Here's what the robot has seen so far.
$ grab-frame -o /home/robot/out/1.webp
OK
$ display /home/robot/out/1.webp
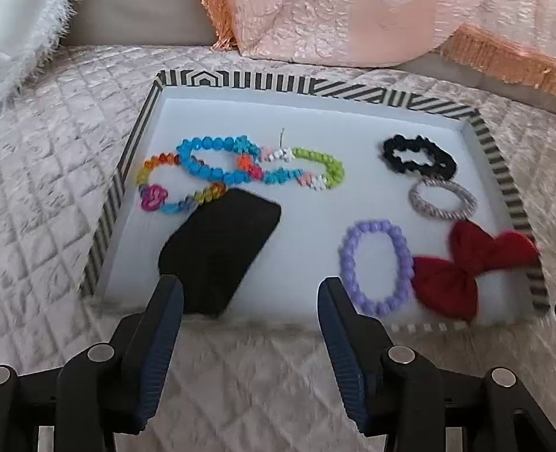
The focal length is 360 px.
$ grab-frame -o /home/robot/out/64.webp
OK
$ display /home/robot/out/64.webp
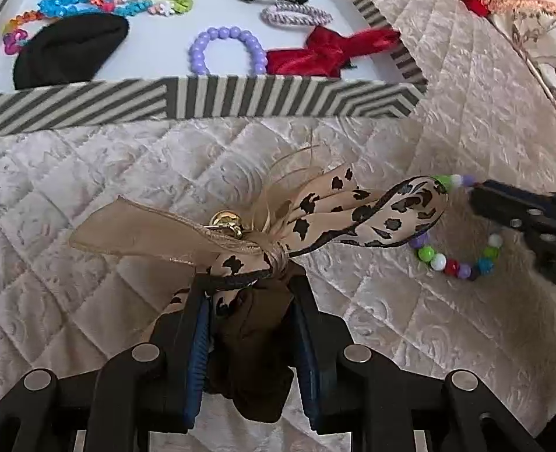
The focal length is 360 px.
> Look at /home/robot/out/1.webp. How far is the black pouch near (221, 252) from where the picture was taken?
21.2 centimetres
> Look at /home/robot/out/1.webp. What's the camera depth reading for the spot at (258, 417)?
19.6 centimetres
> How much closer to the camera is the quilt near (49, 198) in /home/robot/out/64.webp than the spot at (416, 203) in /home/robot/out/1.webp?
12.4 centimetres
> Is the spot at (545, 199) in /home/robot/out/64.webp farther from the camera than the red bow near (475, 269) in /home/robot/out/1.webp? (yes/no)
no
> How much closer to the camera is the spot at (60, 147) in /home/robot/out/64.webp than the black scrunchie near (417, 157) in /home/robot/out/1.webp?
14.3 centimetres
